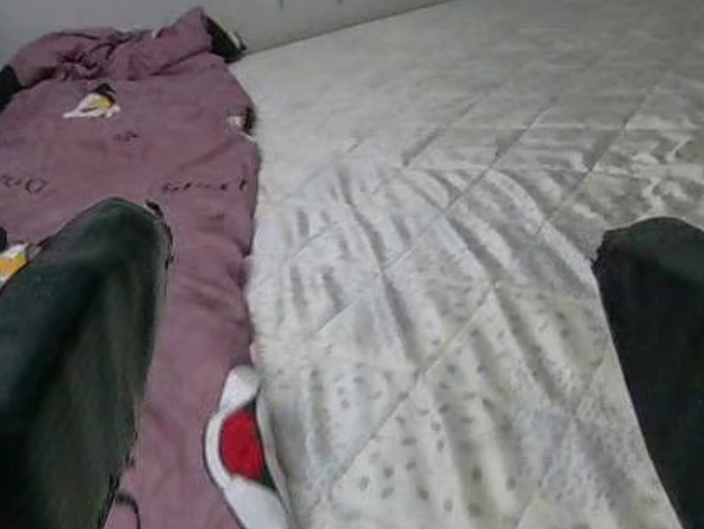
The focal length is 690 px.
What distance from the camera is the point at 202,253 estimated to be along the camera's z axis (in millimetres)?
591

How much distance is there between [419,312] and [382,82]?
1.876 ft

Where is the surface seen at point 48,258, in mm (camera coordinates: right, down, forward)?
(-33, -1, 75)

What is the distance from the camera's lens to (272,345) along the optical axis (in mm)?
502

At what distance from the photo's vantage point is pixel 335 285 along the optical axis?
55.2 centimetres

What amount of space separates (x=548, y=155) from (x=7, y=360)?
2.130 feet

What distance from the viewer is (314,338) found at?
0.50 m

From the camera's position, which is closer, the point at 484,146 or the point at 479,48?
the point at 484,146

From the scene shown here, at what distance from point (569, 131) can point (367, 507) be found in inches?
18.61

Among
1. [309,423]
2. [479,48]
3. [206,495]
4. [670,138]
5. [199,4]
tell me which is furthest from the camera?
[199,4]

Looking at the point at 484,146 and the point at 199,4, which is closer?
the point at 484,146

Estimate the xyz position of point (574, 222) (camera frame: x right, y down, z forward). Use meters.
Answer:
(0.176, -0.034, 0.550)

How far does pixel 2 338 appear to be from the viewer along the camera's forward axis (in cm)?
6.3

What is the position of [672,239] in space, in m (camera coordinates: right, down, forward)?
(0.041, -0.003, 0.090)

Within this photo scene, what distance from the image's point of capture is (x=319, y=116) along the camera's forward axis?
36.02 inches

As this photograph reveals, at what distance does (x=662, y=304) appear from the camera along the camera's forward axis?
0.09 meters

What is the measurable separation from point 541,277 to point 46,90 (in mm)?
985

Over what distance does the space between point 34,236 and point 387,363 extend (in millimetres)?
460

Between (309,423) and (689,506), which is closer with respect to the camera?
(689,506)

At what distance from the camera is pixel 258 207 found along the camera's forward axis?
27.96 inches

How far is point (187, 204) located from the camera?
706 millimetres

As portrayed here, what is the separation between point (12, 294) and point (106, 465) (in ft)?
0.07

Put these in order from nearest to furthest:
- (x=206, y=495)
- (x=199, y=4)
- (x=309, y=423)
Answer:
(x=206, y=495) < (x=309, y=423) < (x=199, y=4)
